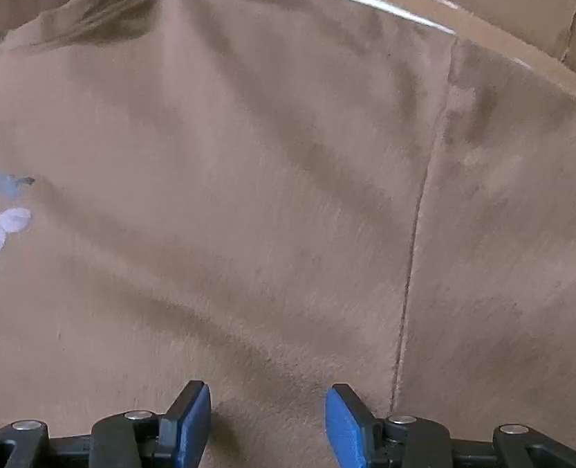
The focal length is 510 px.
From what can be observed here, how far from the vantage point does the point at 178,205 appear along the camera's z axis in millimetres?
207

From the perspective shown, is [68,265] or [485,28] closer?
[68,265]

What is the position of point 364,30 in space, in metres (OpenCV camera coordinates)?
(0.039, -0.104, 0.247)

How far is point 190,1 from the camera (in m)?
0.28

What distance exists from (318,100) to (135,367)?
0.456ft

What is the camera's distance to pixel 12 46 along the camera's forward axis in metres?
0.28

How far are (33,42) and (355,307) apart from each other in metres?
0.26

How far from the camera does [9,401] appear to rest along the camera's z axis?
0.17 meters

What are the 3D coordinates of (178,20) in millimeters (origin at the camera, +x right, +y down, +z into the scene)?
(-61, -123, 272)

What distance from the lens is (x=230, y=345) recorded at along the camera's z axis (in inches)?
6.81

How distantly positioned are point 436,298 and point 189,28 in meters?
0.20

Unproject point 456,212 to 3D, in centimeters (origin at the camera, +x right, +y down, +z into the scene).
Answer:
(6.5, -0.9, 19.0)

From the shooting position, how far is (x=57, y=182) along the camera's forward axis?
0.728ft

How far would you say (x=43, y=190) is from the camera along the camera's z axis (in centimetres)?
22.0

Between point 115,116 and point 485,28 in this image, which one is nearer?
point 115,116

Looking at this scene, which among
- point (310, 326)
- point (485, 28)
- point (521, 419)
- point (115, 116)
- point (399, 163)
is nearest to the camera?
point (521, 419)

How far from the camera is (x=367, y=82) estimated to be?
23.0 cm

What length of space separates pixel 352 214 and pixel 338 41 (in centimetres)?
10.2

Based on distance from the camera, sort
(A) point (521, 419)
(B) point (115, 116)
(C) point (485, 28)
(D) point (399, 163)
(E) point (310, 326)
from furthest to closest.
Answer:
(C) point (485, 28), (B) point (115, 116), (D) point (399, 163), (E) point (310, 326), (A) point (521, 419)

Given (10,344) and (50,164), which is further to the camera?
(50,164)

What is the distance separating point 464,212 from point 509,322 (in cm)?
4.7

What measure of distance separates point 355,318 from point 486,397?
0.05 meters

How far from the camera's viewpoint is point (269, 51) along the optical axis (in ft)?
0.82
